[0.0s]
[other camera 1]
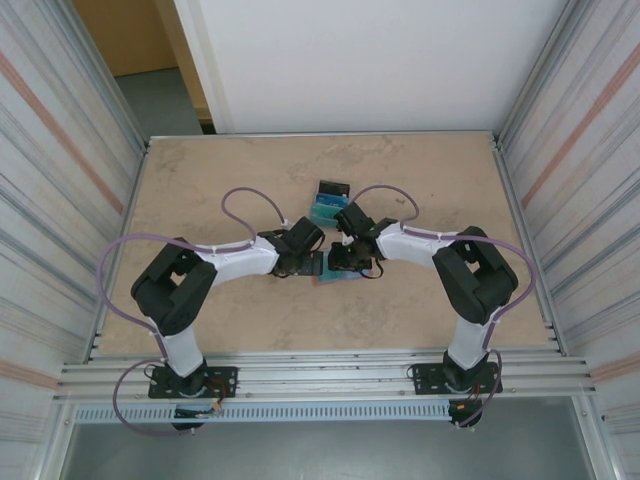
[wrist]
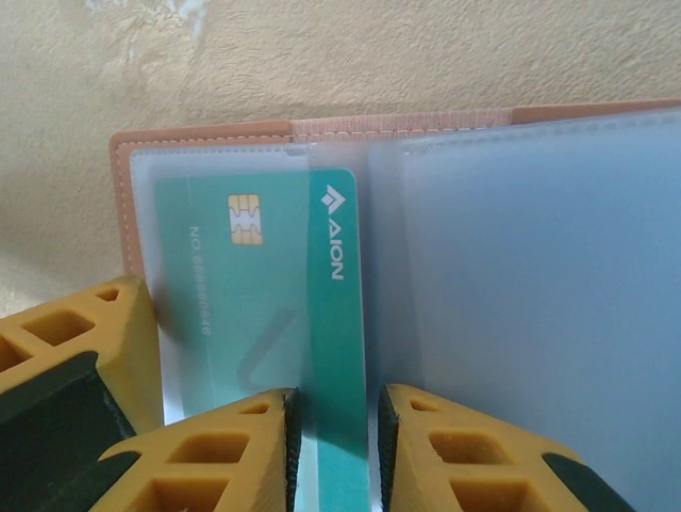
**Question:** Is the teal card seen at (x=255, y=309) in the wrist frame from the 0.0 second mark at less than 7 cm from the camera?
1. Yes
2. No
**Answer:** 2

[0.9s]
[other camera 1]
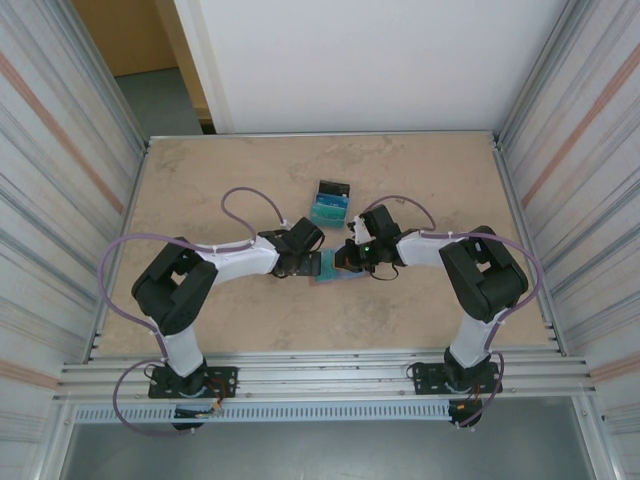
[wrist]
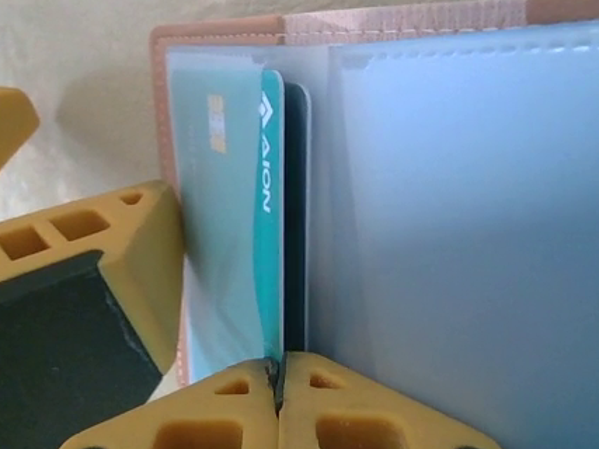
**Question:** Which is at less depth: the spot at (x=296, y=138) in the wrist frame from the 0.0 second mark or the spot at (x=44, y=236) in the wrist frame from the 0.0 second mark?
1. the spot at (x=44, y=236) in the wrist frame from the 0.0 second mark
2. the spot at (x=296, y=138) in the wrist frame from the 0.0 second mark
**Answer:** 2

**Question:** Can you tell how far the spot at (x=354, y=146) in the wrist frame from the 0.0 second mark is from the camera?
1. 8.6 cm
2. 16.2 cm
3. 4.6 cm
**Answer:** 1

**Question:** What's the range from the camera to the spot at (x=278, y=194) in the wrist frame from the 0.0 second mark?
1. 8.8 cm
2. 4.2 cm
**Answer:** 1

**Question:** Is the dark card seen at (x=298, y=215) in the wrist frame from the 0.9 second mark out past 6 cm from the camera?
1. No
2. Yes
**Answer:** 2

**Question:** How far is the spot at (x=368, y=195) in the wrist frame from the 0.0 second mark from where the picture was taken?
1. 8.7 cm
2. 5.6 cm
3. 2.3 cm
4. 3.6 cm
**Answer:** 1

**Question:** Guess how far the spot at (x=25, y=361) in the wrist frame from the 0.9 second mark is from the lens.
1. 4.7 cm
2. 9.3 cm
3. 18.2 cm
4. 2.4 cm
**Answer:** 2

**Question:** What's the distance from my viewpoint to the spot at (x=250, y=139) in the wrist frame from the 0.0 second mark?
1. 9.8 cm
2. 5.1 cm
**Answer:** 1

